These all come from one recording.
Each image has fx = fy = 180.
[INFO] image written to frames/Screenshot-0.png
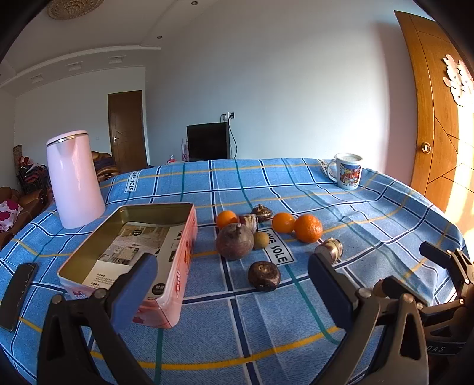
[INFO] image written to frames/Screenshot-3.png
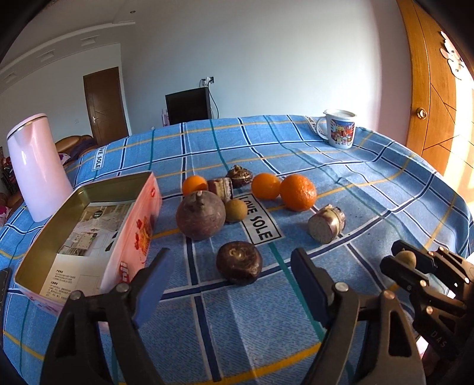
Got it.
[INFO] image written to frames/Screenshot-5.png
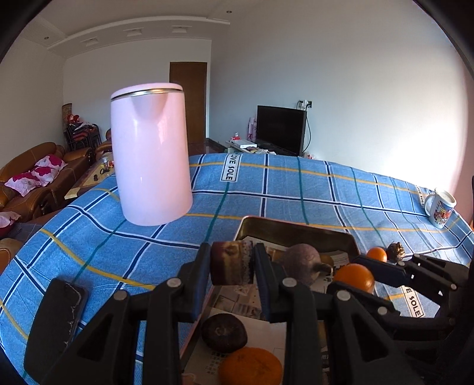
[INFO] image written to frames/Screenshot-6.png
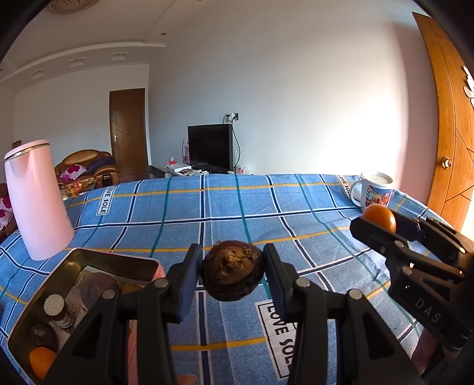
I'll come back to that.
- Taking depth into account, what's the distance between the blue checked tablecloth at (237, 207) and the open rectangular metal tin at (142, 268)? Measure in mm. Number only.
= 228
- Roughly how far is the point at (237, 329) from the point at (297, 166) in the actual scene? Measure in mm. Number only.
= 1336
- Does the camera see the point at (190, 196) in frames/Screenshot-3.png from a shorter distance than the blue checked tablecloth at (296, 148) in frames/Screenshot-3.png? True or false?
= True.
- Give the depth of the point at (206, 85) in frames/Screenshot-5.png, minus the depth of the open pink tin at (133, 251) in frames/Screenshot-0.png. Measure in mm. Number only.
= 3431
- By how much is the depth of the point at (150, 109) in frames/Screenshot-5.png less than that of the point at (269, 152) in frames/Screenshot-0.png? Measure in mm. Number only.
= 1387
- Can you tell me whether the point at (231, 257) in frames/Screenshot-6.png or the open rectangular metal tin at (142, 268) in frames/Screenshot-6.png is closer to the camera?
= point at (231, 257) in frames/Screenshot-6.png
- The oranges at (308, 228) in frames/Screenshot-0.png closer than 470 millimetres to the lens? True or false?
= True.
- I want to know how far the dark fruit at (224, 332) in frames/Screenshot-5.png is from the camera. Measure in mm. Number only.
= 118
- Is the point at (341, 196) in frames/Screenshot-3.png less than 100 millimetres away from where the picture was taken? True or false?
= False.
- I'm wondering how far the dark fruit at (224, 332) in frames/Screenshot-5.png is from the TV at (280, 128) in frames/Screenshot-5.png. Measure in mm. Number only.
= 1884
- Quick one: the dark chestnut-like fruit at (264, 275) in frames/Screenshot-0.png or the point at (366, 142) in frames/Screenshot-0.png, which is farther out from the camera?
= point at (366, 142) in frames/Screenshot-0.png
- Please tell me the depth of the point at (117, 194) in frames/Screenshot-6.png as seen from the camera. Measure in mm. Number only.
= 363
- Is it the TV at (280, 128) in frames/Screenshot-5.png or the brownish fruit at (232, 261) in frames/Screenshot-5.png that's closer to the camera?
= brownish fruit
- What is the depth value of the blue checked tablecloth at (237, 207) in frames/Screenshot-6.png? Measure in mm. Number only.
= 370
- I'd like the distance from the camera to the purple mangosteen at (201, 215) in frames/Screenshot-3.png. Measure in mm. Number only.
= 161
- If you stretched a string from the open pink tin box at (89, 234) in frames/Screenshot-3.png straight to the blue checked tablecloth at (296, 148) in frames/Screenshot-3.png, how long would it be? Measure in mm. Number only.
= 435
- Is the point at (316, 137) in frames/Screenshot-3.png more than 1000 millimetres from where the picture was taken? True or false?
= False.
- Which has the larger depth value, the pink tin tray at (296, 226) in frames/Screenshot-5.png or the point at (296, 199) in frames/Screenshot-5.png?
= point at (296, 199) in frames/Screenshot-5.png
